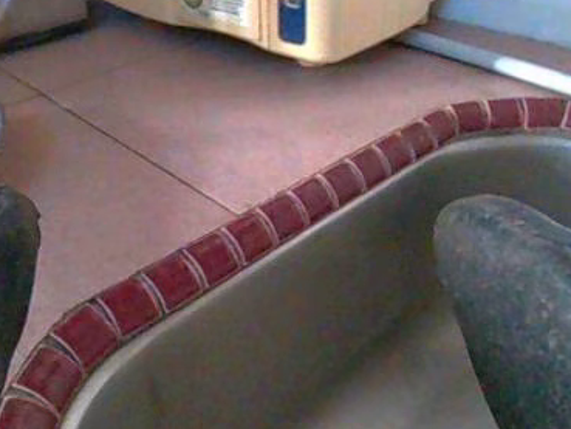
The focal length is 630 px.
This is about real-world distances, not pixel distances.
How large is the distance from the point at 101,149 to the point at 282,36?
0.377 feet

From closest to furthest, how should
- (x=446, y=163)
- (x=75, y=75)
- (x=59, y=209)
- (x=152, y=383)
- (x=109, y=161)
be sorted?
(x=152, y=383) → (x=59, y=209) → (x=109, y=161) → (x=446, y=163) → (x=75, y=75)

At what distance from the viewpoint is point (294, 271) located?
0.874 ft

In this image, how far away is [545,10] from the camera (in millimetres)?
397

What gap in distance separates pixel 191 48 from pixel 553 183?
0.23 m

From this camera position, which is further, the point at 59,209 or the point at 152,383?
the point at 59,209

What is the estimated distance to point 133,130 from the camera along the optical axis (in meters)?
0.31

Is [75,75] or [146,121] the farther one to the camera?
[75,75]

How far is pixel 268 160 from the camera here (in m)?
0.29

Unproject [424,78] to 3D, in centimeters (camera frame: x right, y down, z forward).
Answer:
(7.8, -7.7, 35.8)

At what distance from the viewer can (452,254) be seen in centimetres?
9.7

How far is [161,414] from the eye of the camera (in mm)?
233

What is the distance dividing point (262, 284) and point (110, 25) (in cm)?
28.2

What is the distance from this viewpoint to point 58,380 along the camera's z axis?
0.19 m

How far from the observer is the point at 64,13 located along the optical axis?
0.41 meters

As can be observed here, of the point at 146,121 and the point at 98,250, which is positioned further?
the point at 146,121

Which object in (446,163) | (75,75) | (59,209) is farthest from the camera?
(75,75)

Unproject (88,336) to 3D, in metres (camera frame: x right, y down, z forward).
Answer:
(-0.066, 0.041, 0.202)

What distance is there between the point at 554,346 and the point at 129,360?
0.535 feet

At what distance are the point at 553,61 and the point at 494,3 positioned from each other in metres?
0.06

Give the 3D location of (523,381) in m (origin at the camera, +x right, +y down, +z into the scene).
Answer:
(0.029, 0.020, 0.081)

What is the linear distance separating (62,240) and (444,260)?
0.595 feet

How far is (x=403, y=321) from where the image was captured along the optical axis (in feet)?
1.17
